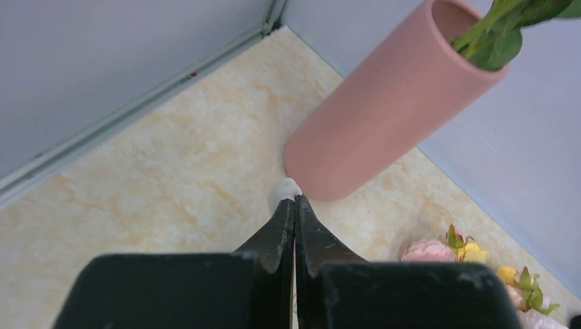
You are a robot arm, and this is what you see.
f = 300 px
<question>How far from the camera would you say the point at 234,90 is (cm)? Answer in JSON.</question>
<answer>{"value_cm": 46}</answer>
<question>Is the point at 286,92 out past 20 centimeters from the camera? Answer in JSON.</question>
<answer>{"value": true}</answer>
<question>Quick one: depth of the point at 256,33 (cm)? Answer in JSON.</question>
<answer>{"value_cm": 55}</answer>
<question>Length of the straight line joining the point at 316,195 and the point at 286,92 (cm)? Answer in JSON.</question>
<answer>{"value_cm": 19}</answer>
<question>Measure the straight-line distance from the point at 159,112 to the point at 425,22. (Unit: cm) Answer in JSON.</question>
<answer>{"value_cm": 34}</answer>
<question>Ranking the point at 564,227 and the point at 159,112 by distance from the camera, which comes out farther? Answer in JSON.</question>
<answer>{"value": "point at 564,227"}</answer>
